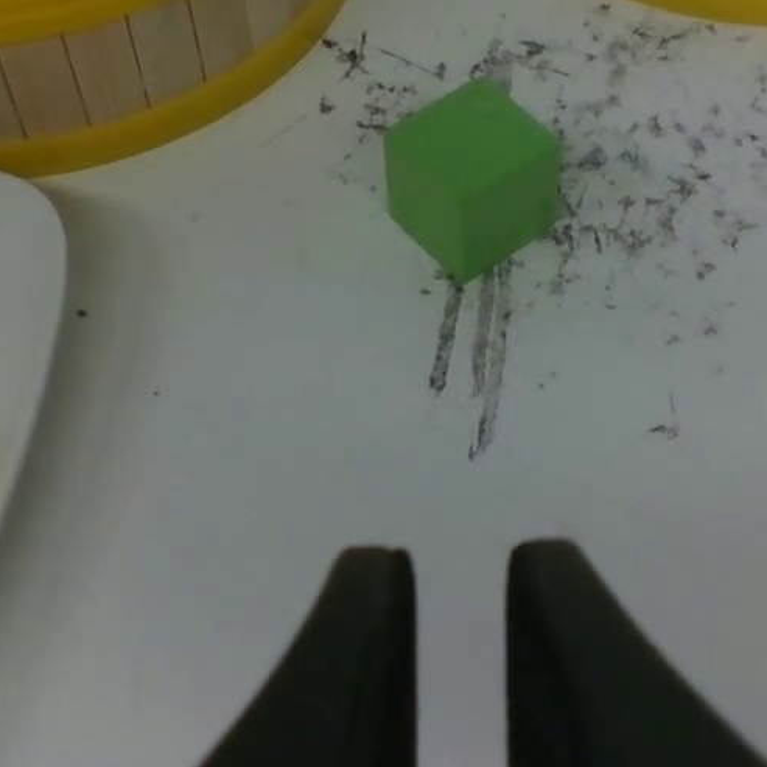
Operator: Estimate the distance from the camera to the green cube at (469, 153). Reply in plain English.
Robot: Its depth is about 36.6 centimeters.
Operator: Width of the green cube at (469, 153) please. Reply in plain English.
Robot: 5.0 centimeters
